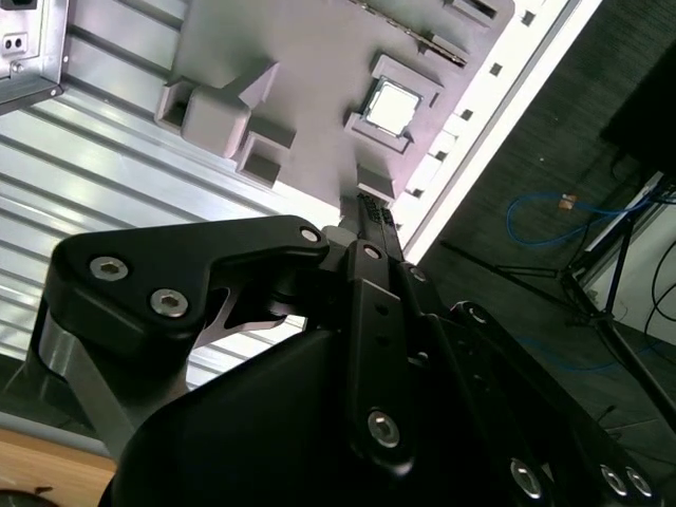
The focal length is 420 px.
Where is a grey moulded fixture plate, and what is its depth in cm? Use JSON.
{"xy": [334, 53], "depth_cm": 32.1}
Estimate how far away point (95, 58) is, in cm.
33.4
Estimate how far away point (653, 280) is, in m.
1.290
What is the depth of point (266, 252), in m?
0.102
